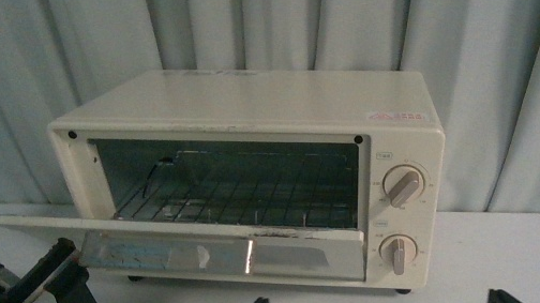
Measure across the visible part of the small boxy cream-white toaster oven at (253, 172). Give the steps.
True span ≈ 35.0 cm
Edge pixels: (60, 162), (438, 182)
Span in pixels = √((438 − 60)² + (182 − 162)²) = 379 px
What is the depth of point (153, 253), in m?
0.310
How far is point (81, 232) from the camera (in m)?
0.322
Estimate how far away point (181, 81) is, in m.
0.494
